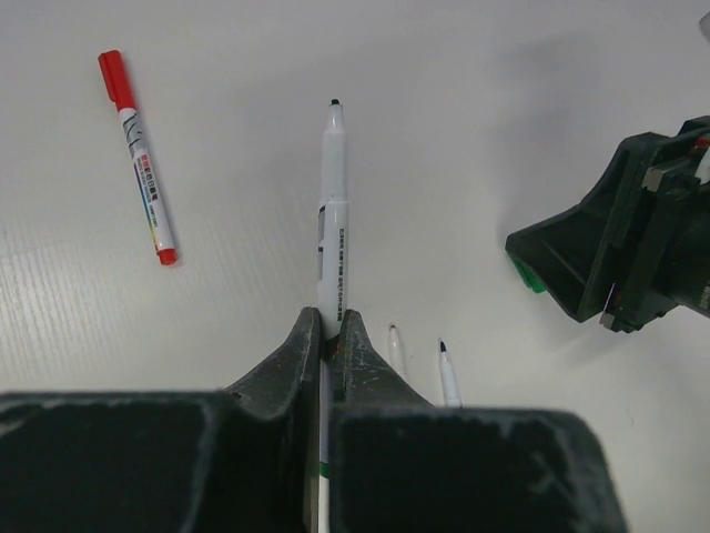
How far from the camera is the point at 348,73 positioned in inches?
12.23

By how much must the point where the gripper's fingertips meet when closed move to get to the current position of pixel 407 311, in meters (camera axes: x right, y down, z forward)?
(0.034, 0.009, 0.135)

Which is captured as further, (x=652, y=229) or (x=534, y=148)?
(x=534, y=148)

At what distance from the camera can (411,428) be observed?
33 millimetres

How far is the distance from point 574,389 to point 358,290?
0.547 ft

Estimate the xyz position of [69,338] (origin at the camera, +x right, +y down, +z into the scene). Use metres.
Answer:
(-0.159, 0.038, 0.240)

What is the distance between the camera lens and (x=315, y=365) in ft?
0.312

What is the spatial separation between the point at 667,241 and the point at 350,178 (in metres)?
0.183

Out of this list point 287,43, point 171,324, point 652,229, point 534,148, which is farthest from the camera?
point 534,148

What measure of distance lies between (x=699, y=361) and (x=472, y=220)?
20.9cm

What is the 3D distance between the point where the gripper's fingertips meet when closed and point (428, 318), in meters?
0.146

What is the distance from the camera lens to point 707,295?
0.185 m

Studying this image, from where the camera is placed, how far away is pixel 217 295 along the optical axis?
26.1 centimetres

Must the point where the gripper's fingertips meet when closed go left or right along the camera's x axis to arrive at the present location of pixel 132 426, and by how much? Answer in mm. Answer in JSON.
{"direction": "left", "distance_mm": 18}

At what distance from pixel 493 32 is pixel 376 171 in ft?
0.533

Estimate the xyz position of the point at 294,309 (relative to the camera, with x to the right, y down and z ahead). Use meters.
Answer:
(-0.037, 0.025, 0.269)

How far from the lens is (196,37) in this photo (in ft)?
0.956

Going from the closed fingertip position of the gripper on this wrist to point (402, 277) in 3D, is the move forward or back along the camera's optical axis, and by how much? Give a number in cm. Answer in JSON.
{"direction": "forward", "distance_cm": 13.9}

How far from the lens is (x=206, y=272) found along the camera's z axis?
0.262m

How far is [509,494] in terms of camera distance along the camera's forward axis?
3.0 cm

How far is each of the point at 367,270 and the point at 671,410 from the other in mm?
248

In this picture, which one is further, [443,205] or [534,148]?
[534,148]

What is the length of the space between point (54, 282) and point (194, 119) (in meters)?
0.129

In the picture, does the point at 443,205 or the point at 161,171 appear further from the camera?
the point at 443,205

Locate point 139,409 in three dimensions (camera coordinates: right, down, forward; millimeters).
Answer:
(-17, 11, 34)

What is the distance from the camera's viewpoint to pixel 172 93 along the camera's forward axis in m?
0.280

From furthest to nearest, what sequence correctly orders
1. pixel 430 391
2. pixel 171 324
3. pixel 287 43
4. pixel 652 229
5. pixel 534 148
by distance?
pixel 534 148
pixel 287 43
pixel 430 391
pixel 171 324
pixel 652 229
